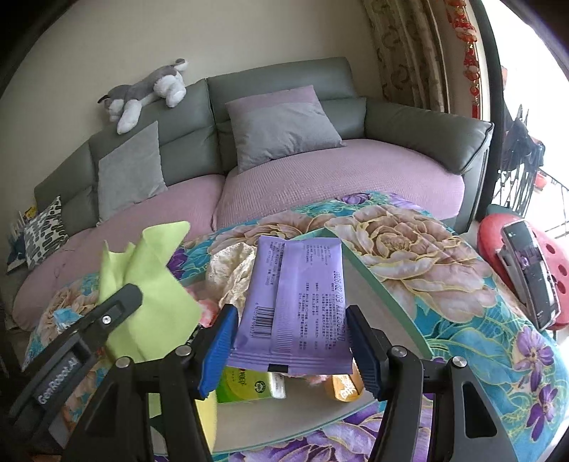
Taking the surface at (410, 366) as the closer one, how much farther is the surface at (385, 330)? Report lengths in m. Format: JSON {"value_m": 0.142}
